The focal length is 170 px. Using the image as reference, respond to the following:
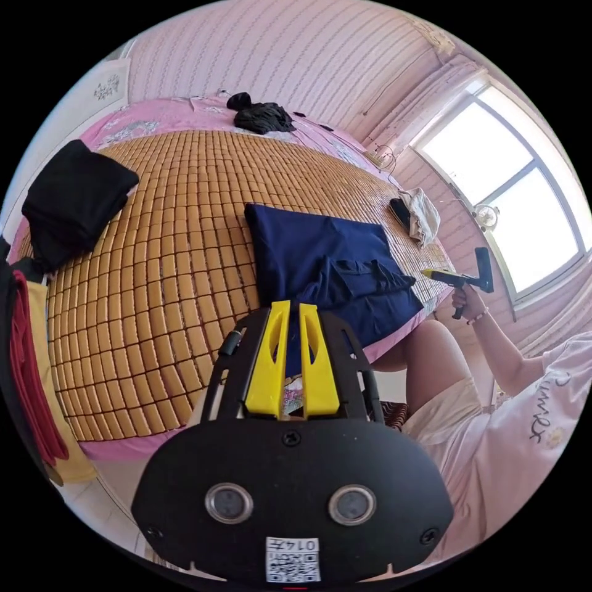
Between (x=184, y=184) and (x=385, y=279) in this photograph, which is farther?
(x=385, y=279)

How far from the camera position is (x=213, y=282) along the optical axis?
236mm

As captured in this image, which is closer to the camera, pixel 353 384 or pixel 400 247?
pixel 353 384

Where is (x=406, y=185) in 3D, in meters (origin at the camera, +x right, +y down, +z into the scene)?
(1.188, -1.261, 1.417)

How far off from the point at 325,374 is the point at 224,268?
0.234 m

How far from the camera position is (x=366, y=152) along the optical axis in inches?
41.62

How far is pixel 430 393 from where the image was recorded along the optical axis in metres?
0.312

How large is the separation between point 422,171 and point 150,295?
90.16 inches

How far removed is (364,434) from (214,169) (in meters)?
0.504

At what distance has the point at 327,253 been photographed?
0.344m

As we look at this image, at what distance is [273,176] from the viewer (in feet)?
1.305

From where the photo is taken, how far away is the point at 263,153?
1.432 ft

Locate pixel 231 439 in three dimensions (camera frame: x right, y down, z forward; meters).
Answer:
(-0.021, 0.044, 0.044)

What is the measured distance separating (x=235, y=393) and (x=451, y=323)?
7.116 ft

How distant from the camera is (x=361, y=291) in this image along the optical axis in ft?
1.136

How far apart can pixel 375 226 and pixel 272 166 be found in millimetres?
366

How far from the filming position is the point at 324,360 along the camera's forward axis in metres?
0.080

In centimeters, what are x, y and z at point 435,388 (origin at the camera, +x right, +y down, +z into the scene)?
(33.3, 20.7, 30.9)

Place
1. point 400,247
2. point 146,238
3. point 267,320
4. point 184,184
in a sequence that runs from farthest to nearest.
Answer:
point 400,247, point 184,184, point 146,238, point 267,320

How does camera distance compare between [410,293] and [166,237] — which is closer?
[166,237]

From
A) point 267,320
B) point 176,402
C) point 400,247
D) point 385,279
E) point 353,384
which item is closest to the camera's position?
point 353,384

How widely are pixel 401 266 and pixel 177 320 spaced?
0.604 m

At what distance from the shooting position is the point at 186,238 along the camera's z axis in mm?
236
